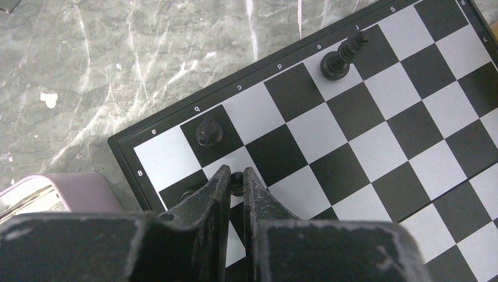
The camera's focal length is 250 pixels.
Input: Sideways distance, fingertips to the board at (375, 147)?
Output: Probably 93 millimeters right.
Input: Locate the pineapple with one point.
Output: I can't see the pineapple here.
